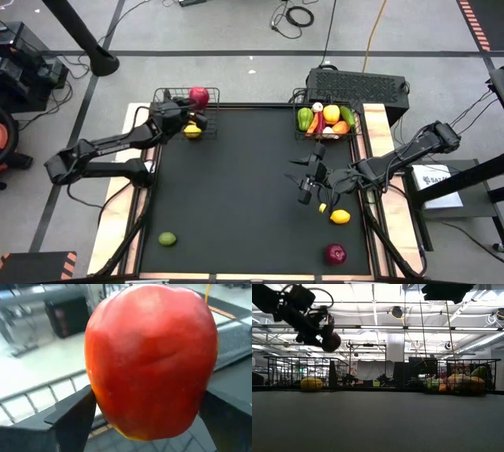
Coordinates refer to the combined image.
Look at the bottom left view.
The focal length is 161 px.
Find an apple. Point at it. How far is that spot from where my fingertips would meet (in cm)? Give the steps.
Where the fingertips would meet: pixel (145, 394), depth ≈ 11.0 cm
Apple: pixel (152, 360), depth ≈ 6.5 cm
Ahead = object depth - fingertip depth = 6.5 - 11.0 = -4.5 cm
Right of the fingertips ≈ -0.2 cm
Down from the fingertips ≈ -2.2 cm
Total distance = sqrt(ahead^2 + right^2 + down^2) = sqrt((-4.5)^2 + (-0.2)^2 + (-2.2)^2) = 5.0 cm
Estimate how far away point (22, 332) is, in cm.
239.7
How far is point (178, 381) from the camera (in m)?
0.07
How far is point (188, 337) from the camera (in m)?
0.07
